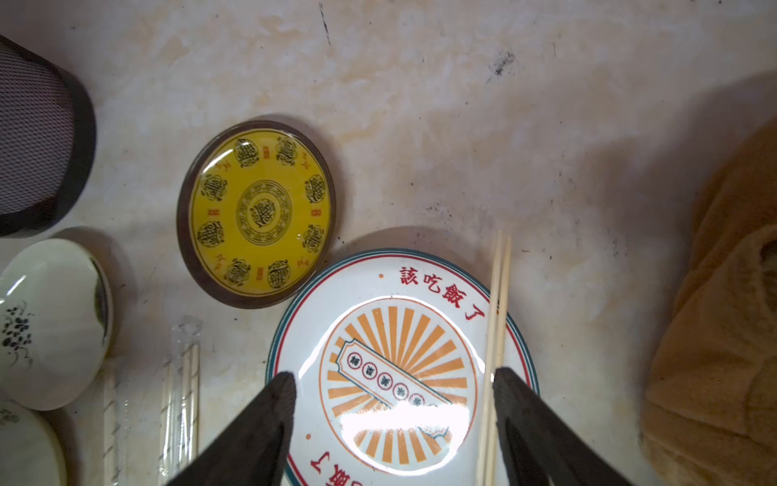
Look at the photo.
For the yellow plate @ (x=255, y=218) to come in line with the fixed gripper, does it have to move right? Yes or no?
yes
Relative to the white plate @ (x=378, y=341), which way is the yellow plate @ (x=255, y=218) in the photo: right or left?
left
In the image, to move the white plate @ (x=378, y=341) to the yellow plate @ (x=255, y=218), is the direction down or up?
up
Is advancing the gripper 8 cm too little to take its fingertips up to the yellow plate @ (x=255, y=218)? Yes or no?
yes
